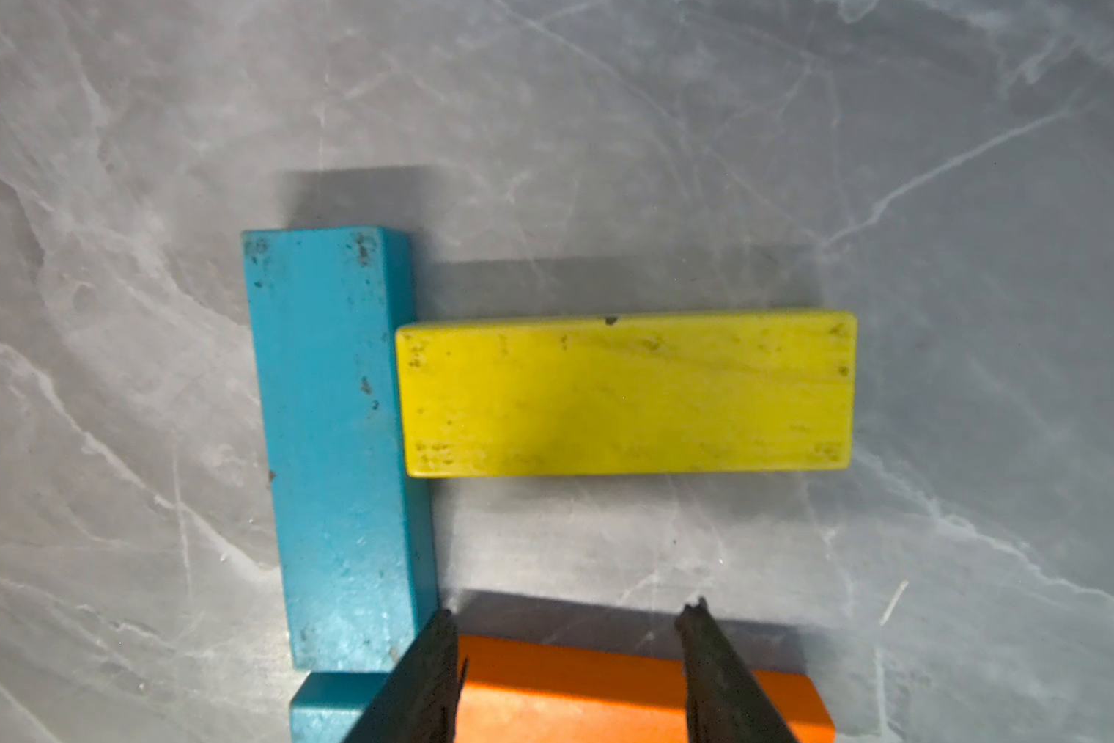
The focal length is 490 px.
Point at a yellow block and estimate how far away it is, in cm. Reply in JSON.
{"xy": [638, 392], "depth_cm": 9.8}
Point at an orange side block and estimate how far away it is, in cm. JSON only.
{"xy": [569, 722], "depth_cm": 11.0}
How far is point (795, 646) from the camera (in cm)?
12.0
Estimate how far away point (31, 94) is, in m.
0.112
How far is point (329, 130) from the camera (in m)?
0.109
